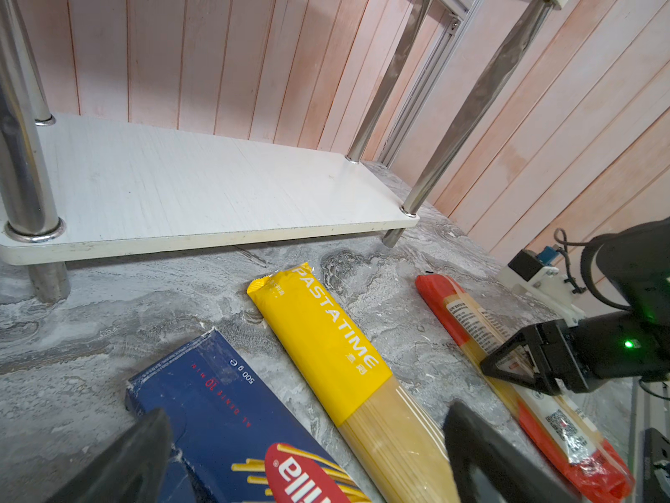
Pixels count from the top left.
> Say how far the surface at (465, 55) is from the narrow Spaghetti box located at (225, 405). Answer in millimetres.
901 mm.
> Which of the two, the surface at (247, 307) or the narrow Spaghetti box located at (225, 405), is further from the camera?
The surface at (247, 307).
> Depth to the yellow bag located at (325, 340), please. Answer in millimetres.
269 mm.
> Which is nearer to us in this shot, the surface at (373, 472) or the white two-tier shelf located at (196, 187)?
The surface at (373, 472).
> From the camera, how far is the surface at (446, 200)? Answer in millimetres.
842 mm.
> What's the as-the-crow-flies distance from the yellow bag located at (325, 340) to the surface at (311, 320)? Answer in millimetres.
23 mm.
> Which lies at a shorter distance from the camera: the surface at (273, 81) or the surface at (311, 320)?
The surface at (311, 320).
